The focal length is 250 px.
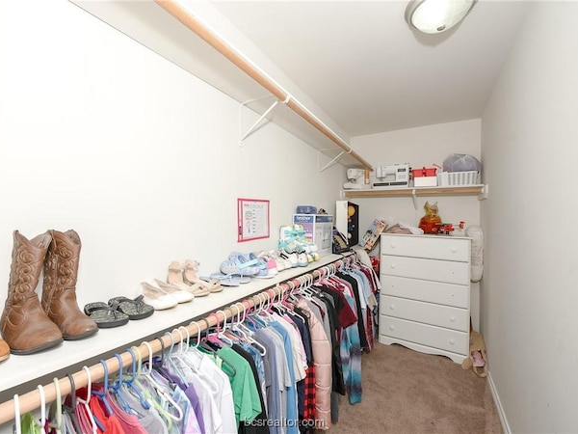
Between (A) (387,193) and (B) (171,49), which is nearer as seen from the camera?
(B) (171,49)

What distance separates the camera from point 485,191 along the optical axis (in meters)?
2.25

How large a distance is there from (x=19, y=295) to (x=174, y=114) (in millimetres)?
896

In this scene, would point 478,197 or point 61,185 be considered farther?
point 478,197

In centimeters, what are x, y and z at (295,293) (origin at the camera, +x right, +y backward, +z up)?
(4, -151, -46)

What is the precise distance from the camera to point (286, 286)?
138 cm

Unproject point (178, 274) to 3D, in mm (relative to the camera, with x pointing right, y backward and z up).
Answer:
(-501, -1136, -260)

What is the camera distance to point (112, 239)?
95 centimetres

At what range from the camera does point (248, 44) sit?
4.50 ft

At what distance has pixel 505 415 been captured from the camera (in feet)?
5.04

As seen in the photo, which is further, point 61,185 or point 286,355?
point 286,355

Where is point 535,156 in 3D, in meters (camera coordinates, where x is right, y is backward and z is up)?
(1.10, -1.16, 0.27)

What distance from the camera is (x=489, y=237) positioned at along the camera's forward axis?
2.08 meters

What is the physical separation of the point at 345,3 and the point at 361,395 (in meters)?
2.33

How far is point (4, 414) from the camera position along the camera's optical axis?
50 centimetres

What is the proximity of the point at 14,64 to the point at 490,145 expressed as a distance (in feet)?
9.09

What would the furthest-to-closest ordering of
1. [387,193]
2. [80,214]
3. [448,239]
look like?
[387,193]
[448,239]
[80,214]

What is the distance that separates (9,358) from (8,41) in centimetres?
86

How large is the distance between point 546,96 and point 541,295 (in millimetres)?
814

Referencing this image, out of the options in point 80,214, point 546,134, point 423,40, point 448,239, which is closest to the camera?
point 80,214

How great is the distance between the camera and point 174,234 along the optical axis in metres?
1.19

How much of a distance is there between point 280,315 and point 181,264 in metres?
0.55

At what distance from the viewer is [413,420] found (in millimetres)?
1628
